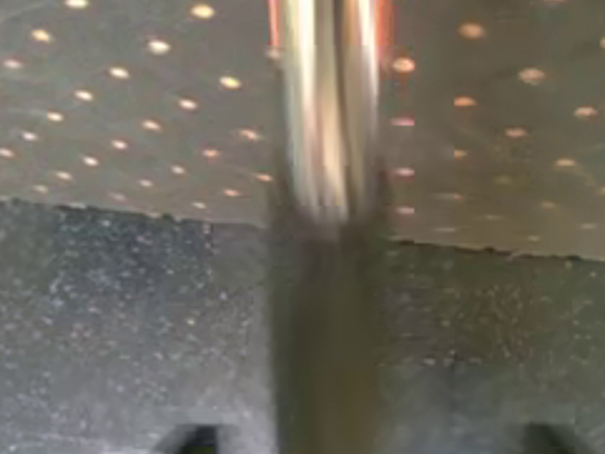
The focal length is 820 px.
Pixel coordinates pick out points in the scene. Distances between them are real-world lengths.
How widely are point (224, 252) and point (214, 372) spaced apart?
0.038m

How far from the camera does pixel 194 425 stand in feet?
0.857

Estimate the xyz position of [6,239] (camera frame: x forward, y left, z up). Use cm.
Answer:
(28.4, 9.8, -0.4)

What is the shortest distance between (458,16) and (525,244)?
117 mm

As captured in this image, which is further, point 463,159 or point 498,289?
point 498,289

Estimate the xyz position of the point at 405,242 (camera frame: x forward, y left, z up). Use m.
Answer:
(0.262, -0.033, -0.005)

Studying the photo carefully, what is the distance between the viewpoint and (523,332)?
0.822ft

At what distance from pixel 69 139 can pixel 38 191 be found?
0.166 ft

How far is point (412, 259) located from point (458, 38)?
0.385 feet

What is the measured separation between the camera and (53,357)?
0.273 meters

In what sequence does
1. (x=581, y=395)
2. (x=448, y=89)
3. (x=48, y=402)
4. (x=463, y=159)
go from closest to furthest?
(x=448, y=89) < (x=463, y=159) < (x=581, y=395) < (x=48, y=402)

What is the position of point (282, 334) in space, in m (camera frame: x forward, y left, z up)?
(0.261, 0.006, -0.033)

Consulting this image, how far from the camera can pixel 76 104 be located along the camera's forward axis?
207mm

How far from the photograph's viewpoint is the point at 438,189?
22.0 cm

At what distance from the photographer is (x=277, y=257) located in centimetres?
26.7

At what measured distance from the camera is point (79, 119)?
21.7 cm

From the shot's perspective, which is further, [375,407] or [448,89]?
[375,407]

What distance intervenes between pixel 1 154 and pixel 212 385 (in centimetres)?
9.4

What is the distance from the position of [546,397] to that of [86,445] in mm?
142

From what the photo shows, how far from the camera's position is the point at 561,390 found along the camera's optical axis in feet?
0.805

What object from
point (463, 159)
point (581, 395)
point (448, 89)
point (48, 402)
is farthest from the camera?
point (48, 402)

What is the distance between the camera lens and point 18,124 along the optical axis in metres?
0.225
